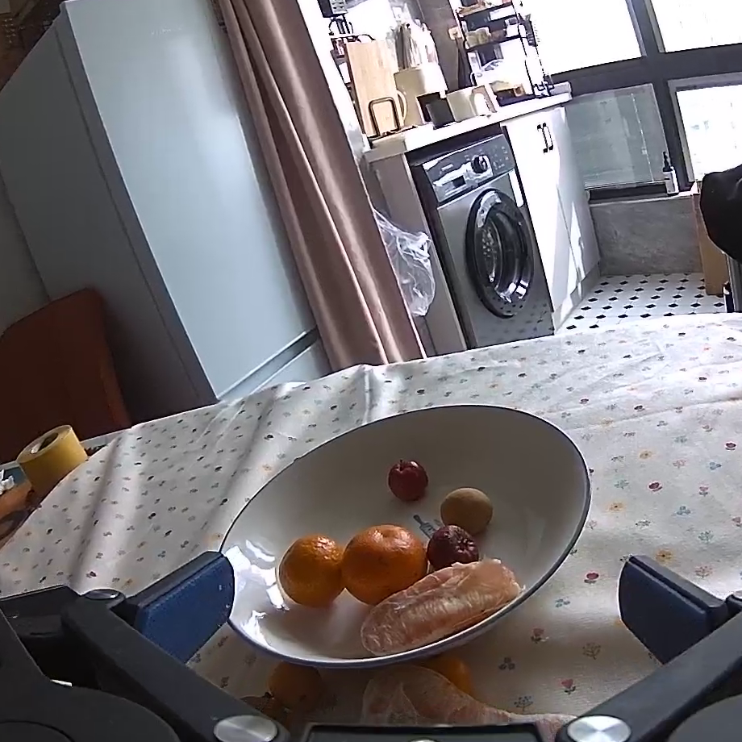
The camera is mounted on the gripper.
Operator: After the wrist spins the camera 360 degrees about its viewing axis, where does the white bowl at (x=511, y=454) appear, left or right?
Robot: right
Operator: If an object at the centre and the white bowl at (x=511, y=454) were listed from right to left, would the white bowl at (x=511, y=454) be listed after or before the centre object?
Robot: before
